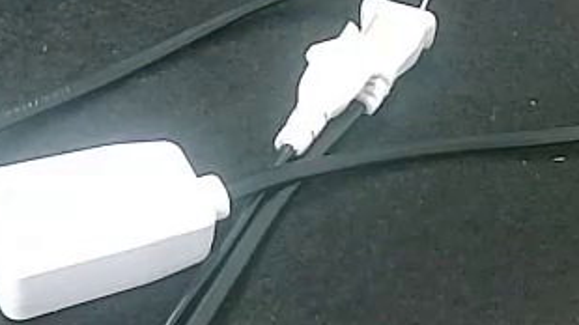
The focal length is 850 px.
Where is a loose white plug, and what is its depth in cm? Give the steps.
Position in the image: (363, 58)
Endpoints: (314, 44), (382, 102)
Size in pixels = sqrt((382 - 314)^2 + (102 - 44)^2) = 89 px
Actual size ≈ 2.6 cm
Distance from the camera = focal length * actual size / size in pixels = 850 * 2.6 / 89 = 24.8 cm
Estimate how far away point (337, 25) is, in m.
0.27
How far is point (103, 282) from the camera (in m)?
0.19
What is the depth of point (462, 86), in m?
0.27
